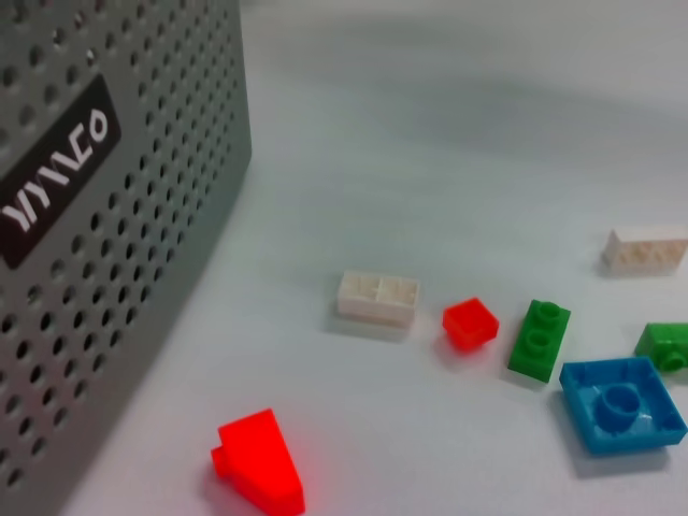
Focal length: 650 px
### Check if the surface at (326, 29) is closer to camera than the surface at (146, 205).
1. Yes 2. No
2

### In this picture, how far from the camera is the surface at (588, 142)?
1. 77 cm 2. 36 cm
2

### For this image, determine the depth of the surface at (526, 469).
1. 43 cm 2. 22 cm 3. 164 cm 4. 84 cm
2

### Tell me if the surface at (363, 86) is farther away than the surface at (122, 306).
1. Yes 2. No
1

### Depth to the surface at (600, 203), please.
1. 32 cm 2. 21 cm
1

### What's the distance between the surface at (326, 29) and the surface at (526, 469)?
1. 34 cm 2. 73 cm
1

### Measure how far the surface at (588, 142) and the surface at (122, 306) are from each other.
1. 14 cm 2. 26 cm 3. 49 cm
2

